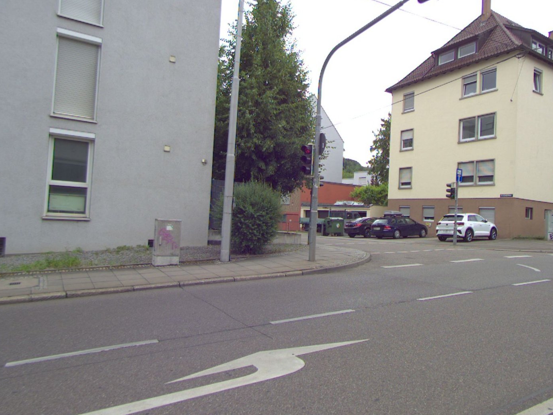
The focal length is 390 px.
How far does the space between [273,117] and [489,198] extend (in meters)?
17.2

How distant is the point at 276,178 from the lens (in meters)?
14.6

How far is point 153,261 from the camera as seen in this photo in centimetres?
946

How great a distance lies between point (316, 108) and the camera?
429 inches

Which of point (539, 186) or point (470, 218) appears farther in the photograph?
point (539, 186)

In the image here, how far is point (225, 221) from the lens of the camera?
10.5 m

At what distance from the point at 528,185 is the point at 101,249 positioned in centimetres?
2515

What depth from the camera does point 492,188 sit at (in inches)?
975

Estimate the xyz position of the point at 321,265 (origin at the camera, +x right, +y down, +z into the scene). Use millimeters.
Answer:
(1121, 1401, 9887)

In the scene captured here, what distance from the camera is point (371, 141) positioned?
53323mm

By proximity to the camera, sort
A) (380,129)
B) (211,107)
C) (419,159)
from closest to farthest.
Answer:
(211,107) → (419,159) → (380,129)

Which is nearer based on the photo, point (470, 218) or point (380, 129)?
point (470, 218)

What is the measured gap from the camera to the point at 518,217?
24.3 metres

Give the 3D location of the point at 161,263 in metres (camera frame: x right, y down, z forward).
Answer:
(-2.77, 1.30, 9.49)

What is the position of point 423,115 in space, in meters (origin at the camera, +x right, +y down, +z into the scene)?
(11.06, -6.64, 29.48)

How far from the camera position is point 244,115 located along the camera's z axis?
13428 millimetres

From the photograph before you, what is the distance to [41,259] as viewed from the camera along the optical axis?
30.7 ft

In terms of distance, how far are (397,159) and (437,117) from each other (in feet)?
14.5

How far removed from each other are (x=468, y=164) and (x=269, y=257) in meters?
20.6

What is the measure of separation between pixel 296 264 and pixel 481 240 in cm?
1465

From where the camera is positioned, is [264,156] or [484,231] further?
[484,231]

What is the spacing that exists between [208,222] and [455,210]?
1515cm

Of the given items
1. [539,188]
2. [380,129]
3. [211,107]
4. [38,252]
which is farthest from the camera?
[380,129]
